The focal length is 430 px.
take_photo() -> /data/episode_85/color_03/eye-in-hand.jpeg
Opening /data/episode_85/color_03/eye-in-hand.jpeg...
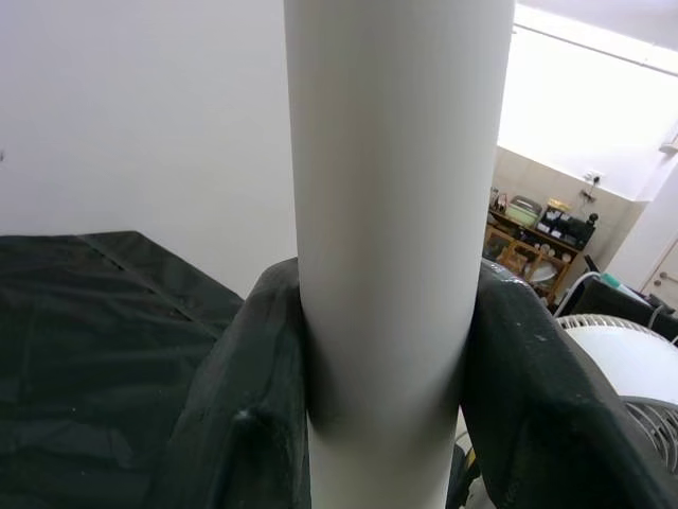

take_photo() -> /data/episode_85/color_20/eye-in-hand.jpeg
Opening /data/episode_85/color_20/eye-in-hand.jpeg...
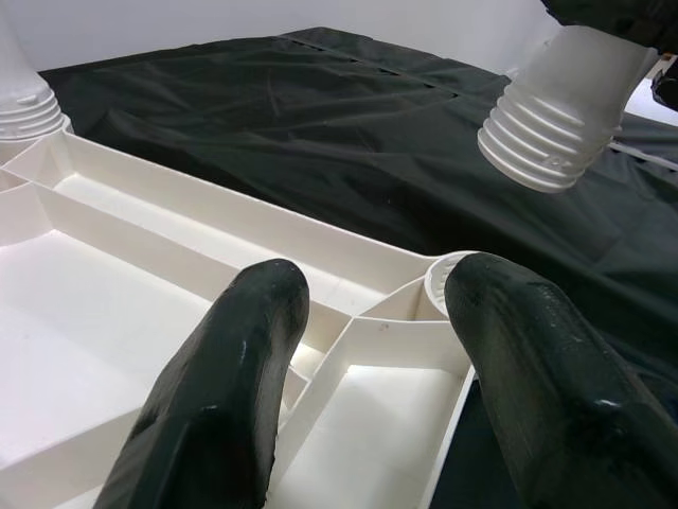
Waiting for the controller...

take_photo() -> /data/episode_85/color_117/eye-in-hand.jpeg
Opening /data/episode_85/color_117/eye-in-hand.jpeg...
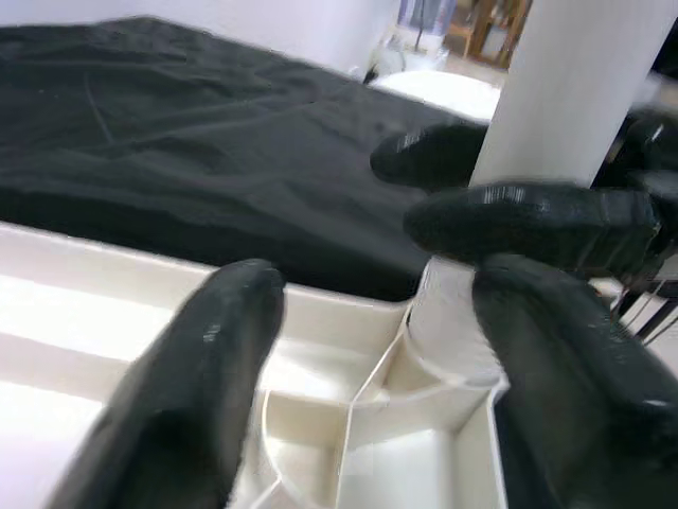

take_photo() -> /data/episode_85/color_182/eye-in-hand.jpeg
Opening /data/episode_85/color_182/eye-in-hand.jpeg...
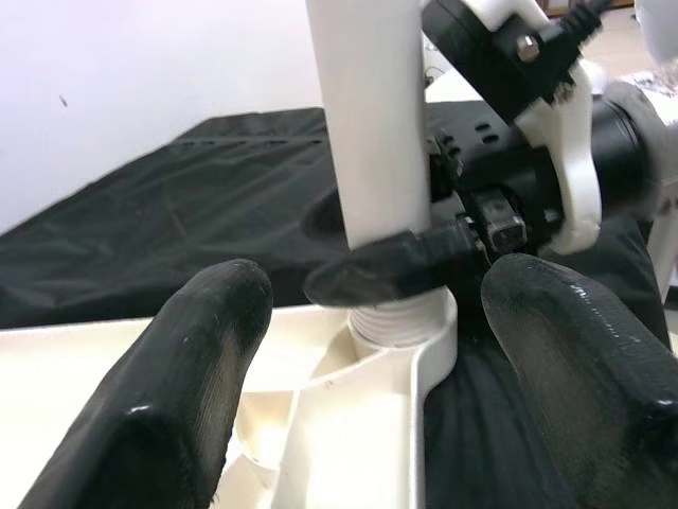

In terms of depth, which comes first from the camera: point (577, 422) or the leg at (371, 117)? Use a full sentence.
Between point (577, 422) and the leg at (371, 117), the one that comes first in depth is point (577, 422).

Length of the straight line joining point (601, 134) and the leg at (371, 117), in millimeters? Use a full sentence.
The distance separating point (601, 134) and the leg at (371, 117) is roughly 88 mm.

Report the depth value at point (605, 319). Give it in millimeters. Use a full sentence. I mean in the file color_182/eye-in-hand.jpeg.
Relative to the camera, point (605, 319) sits at a depth of 66 mm.

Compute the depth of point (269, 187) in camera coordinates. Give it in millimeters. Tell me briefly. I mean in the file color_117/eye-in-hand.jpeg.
In camera coordinates, point (269, 187) has a depth of 300 mm.

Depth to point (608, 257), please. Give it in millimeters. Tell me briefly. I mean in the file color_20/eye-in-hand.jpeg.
Point (608, 257) lies at roughly 274 mm from the camera.

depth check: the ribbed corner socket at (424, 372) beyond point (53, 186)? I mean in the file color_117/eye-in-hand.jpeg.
No

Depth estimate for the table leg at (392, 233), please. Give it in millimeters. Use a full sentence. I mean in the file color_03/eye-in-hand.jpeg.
From the look of it, the table leg at (392, 233) is 61 mm from the camera.

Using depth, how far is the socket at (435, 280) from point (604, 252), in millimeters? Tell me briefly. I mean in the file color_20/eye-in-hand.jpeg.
Straight-line distance, the socket at (435, 280) to point (604, 252): 141 mm.

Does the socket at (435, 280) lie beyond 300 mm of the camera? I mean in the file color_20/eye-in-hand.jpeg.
No

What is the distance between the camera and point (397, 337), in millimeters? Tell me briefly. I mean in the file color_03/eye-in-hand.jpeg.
The camera depth at point (397, 337) is 66 mm.

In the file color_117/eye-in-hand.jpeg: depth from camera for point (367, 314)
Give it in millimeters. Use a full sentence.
Relative to the camera, point (367, 314) sits at a depth of 205 mm.

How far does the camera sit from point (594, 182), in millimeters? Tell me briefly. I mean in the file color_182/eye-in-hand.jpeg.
Point (594, 182) is at a depth of 156 mm.

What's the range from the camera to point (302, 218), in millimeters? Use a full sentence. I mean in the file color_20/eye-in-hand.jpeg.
From the look of it, point (302, 218) is 248 mm from the camera.

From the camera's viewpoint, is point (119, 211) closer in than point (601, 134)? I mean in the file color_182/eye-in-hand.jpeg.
No

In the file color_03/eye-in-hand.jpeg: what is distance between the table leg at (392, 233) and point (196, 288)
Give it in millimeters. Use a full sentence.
Measured point to point, the table leg at (392, 233) and point (196, 288) are 634 mm apart.

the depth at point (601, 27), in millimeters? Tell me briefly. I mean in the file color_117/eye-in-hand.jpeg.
Looking through the camera, point (601, 27) is about 115 mm away.

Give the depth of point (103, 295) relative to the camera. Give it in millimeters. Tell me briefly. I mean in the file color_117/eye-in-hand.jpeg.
Point (103, 295) is at a depth of 198 mm.

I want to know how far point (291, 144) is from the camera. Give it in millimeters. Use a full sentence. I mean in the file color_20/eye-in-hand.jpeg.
From the look of it, point (291, 144) is 351 mm from the camera.

